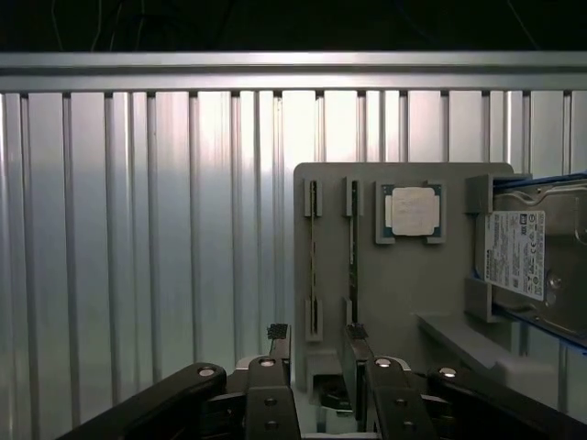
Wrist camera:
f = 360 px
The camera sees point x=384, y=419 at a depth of 0.08 m.
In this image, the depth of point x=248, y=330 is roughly 0.34 m.
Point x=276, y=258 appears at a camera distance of 0.34 m.
